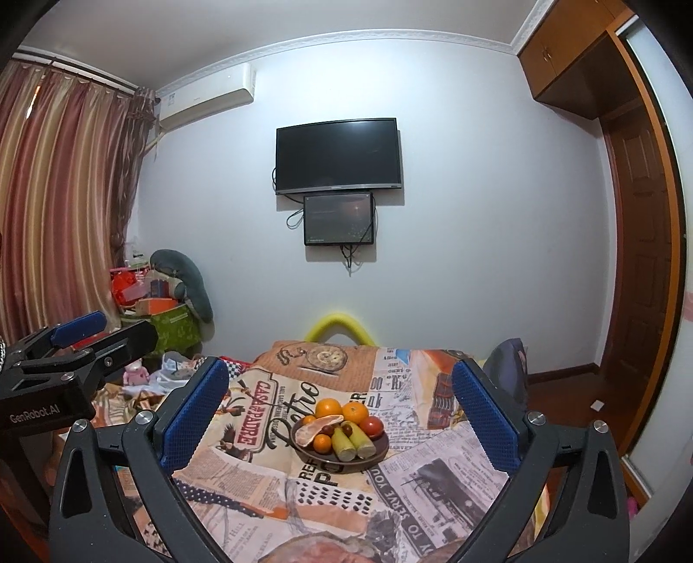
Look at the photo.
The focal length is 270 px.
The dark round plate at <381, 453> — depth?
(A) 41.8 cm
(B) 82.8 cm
(A) 41.8 cm
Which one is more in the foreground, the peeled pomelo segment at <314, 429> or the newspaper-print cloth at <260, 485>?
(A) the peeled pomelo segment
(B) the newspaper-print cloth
(B) the newspaper-print cloth
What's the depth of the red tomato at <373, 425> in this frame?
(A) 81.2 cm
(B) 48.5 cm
(B) 48.5 cm
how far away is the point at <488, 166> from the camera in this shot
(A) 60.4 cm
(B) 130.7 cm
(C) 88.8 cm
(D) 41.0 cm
(B) 130.7 cm
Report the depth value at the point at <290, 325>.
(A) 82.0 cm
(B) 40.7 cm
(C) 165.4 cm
(C) 165.4 cm
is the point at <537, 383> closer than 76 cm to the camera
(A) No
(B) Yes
(A) No
